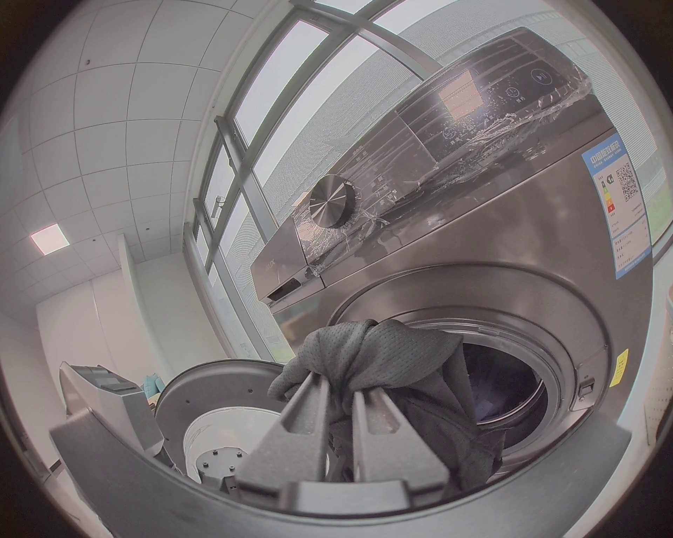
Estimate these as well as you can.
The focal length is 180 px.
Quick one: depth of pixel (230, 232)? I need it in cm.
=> Roughly 208 centimeters from the viewpoint.
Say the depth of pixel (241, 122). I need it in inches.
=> 57 inches, roughly.
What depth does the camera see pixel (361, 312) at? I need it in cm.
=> 24 centimeters, roughly.
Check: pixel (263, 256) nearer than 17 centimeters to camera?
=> no
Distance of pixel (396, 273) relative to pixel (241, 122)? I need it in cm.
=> I get 227 centimeters.
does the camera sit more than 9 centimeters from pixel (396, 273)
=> yes
